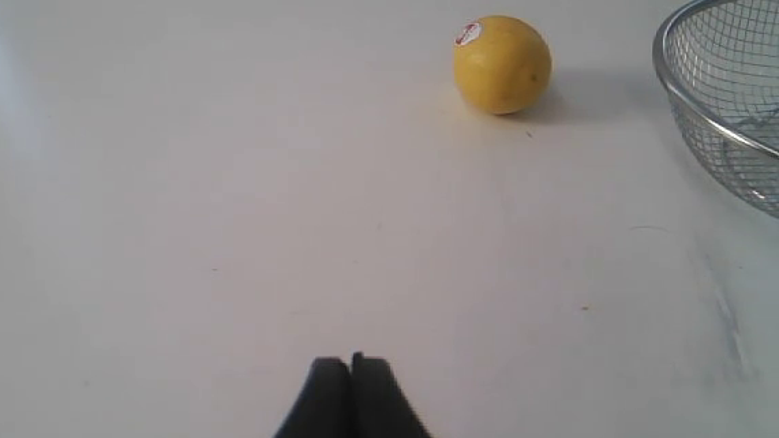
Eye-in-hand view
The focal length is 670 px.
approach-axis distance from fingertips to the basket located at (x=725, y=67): 31 centimetres
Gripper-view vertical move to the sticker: up
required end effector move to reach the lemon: 9 centimetres right, 2 centimetres up and 29 centimetres forward
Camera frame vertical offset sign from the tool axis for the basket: up
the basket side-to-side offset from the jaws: 23 centimetres right
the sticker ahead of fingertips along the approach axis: 31 centimetres
